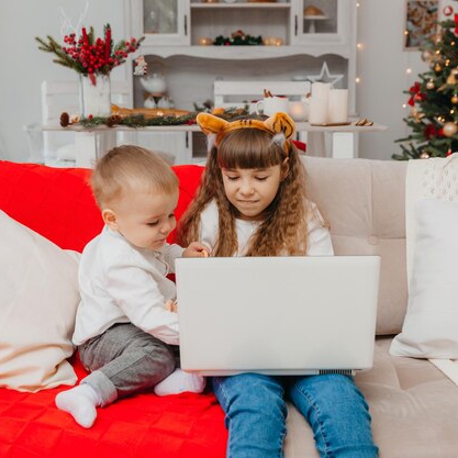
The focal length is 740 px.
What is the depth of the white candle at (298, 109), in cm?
307.2
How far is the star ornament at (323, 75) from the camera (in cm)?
484.0
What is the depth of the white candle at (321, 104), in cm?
282.2
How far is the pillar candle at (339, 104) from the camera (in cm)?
284.4
